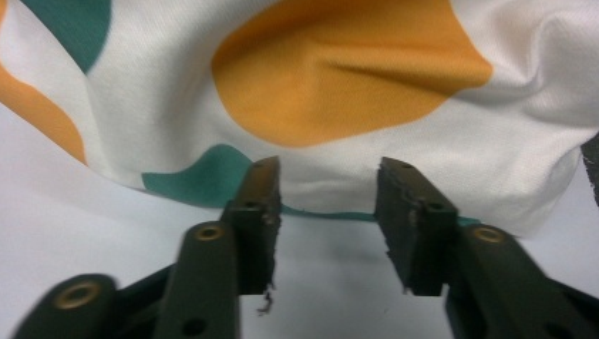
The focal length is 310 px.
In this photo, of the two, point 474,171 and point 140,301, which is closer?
point 140,301

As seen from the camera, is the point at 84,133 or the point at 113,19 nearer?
the point at 113,19

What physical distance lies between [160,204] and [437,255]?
142mm

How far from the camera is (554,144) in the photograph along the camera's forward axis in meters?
0.126

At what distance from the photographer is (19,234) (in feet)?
0.512

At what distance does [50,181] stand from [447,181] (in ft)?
0.681

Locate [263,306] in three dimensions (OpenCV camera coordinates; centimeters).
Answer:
(-1.6, 6.1, 13.7)

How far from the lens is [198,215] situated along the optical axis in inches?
6.38

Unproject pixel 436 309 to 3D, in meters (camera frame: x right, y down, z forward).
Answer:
(0.060, 0.062, 0.136)

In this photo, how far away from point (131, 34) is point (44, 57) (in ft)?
0.182

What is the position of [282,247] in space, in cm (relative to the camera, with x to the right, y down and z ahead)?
(-0.8, 3.8, 15.3)

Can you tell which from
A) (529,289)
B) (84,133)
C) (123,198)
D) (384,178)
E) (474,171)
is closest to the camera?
(529,289)

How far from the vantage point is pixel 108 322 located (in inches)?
2.07

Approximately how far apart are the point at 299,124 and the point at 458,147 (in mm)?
63

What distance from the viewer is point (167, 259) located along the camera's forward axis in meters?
0.147

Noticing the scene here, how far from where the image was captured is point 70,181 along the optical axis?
0.175 metres

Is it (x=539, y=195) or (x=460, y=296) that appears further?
(x=539, y=195)

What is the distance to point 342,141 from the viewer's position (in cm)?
13.0

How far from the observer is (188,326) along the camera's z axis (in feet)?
0.159

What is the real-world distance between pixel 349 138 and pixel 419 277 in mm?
66

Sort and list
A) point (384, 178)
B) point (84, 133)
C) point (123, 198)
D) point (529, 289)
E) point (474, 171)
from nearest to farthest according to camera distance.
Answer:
point (529, 289), point (384, 178), point (474, 171), point (84, 133), point (123, 198)

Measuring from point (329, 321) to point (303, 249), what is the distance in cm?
3.4

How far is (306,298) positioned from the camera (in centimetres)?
13.8
